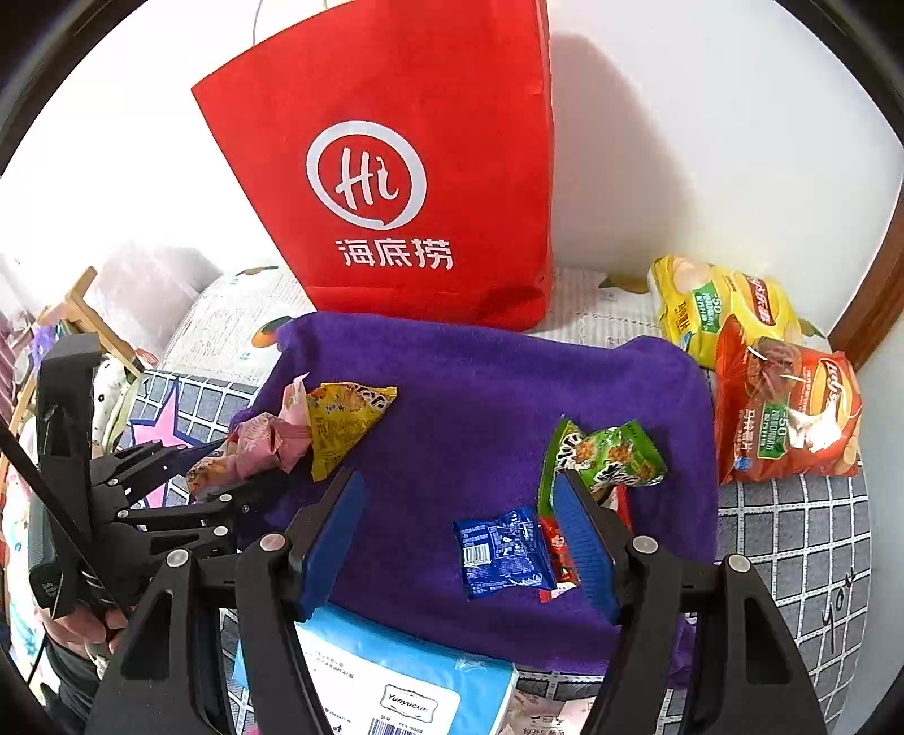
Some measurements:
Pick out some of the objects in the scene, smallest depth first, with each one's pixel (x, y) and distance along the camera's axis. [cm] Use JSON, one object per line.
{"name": "red paper bag", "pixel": [396, 155], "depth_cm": 16.7}
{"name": "red snack packet", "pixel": [565, 571], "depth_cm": 17.1}
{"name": "green snack bag", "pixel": [604, 459], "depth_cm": 17.1}
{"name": "blue snack packet", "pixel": [510, 549], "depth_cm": 17.8}
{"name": "yellow snack bag", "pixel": [696, 299], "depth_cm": 22.6}
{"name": "yellow chip bag", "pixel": [341, 413], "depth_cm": 22.7}
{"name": "purple towel", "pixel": [475, 414], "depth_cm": 25.4}

